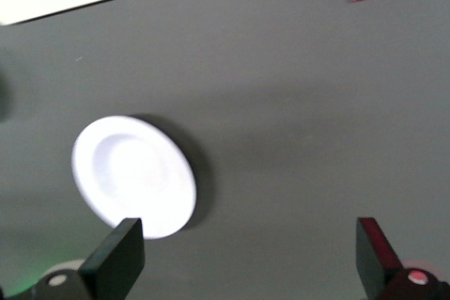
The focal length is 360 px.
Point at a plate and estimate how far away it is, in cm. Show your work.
Pixel: (133, 175)
Endpoints: (87, 127), (181, 228)
Span in pixels = √((181 − 87)² + (228 − 127)²) = 138 px
Real span ≈ 21.9 cm
Depth = focal length × real span ÷ span in pixels = 360 × 21.9 ÷ 138 = 57.1 cm
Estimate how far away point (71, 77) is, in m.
0.59
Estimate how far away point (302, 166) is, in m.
0.53
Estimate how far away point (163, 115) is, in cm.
56.7
